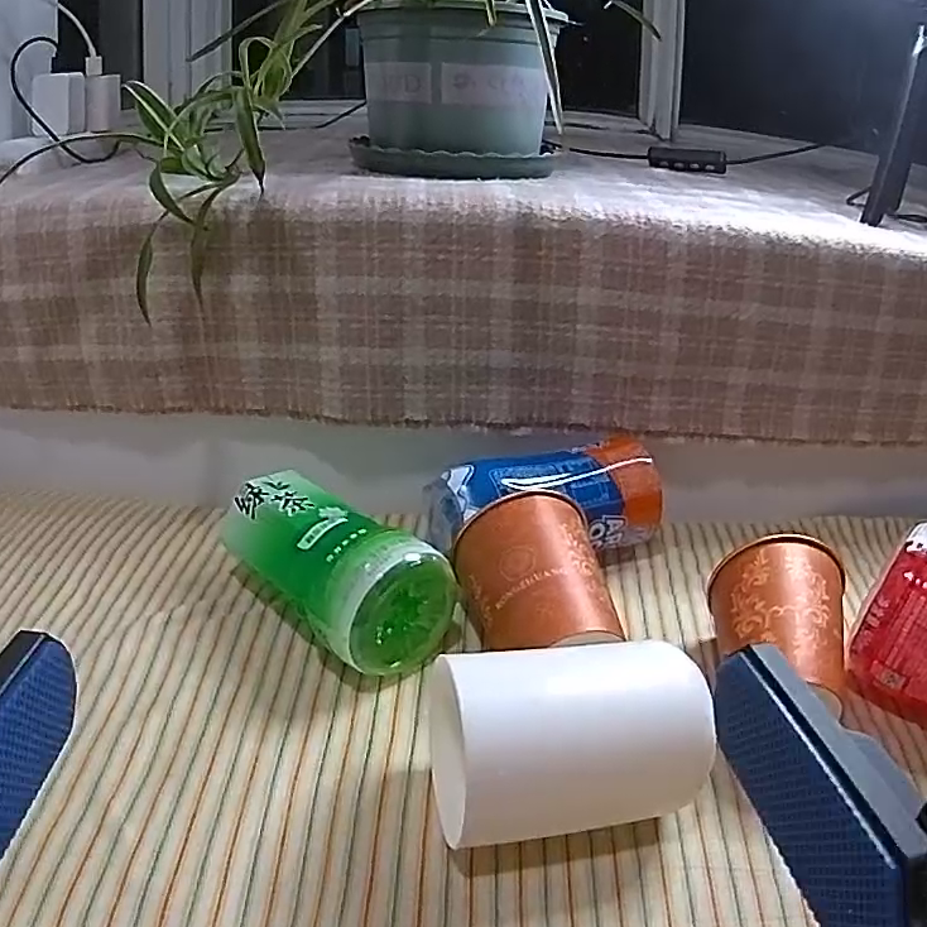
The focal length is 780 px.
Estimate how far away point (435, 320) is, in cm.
43.7
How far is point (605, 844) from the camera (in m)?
0.268
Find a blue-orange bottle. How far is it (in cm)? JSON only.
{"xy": [561, 486], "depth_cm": 40.7}
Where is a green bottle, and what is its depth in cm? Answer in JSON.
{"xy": [346, 575], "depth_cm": 33.8}
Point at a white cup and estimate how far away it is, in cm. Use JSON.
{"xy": [571, 739], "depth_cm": 24.3}
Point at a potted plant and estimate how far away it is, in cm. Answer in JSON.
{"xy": [448, 44], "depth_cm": 45.8}
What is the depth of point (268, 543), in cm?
38.0
